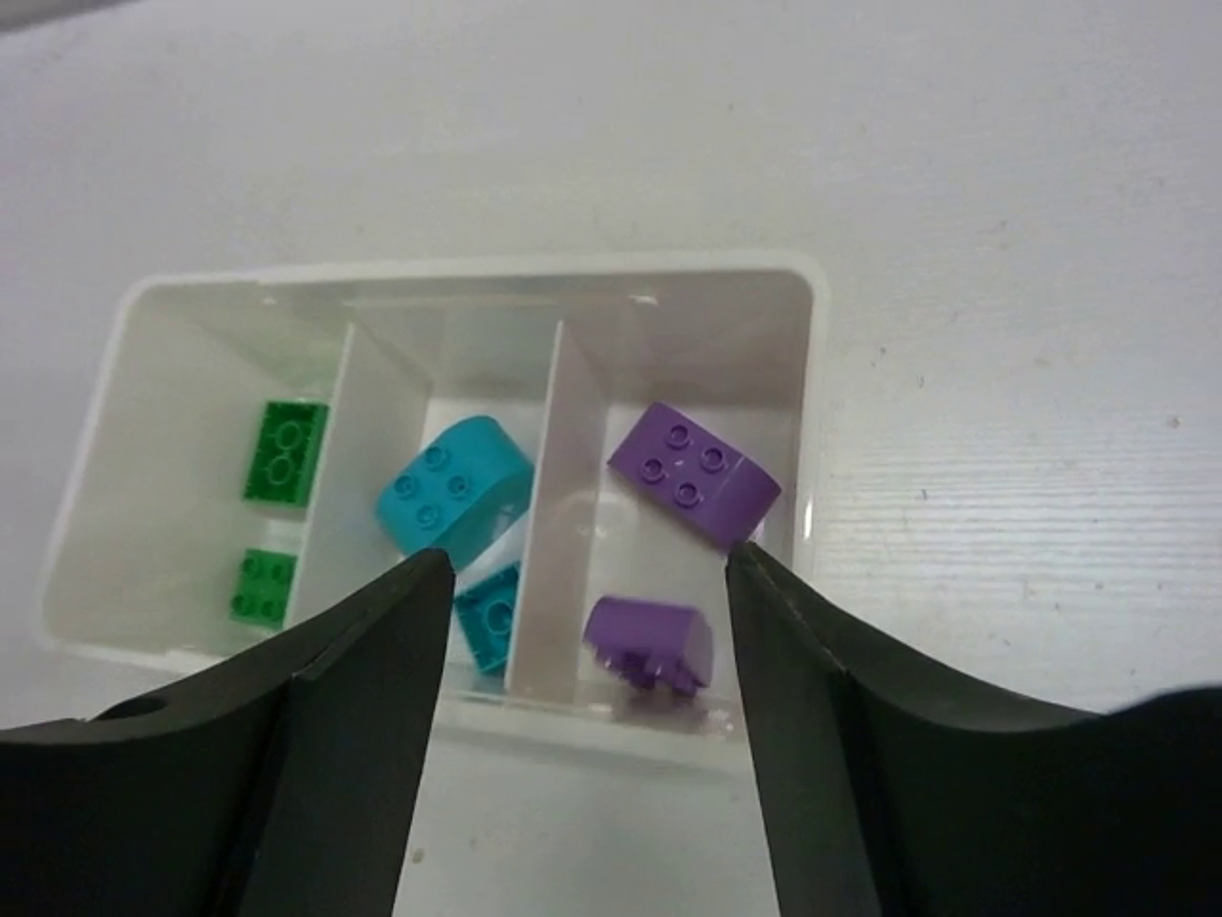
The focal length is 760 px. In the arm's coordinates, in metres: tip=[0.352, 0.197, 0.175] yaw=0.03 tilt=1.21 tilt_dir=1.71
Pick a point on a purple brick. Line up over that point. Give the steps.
Purple brick: pixel (669, 457)
Going straight down, the gripper lands at: (695, 624)
Gap right in the image ≈ -0.009 m
Gap up in the image ≈ 0.063 m
Image right, in the arm's axes = (cos(yaw), sin(yaw)) = (cos(0.03), sin(0.03)) = (1.000, 0.030)
Image up, in the arm's axes = (-sin(yaw), cos(yaw)) = (-0.030, 1.000)
Move = gap right × image right + gap up × image up = -0.009 × (1.000, 0.030) + 0.063 × (-0.030, 1.000) = (-0.011, 0.063) m
New position = tip + move = (0.352, 0.197) + (-0.011, 0.063) = (0.341, 0.260) m
Length of the move = √((-0.011)² + 0.063²) = 0.064 m
Lined up already (within 0.02 m)? 0.064 ≥ 0.02, so no
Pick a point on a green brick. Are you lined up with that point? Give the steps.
Green brick: pixel (291, 430)
Going straight down, the gripper lands at: (695, 624)
Gap right in the image ≈ -0.182 m
Gap up in the image ≈ 0.095 m
Image right, in the arm's axes = (cos(yaw), sin(yaw)) = (cos(0.03), sin(0.03)) = (1.000, 0.030)
Image up, in the arm's axes = (-sin(yaw), cos(yaw)) = (-0.030, 1.000)
Move = gap right × image right + gap up × image up = -0.182 × (1.000, 0.030) + 0.095 × (-0.030, 1.000) = (-0.185, 0.090) m
New position = tip + move = (0.352, 0.197) + (-0.185, 0.090) = (0.167, 0.287) m
Length of the move = √((-0.185)² + 0.090²) = 0.206 m
Lined up (within 0.02 m)? 0.206 ≥ 0.02, so no
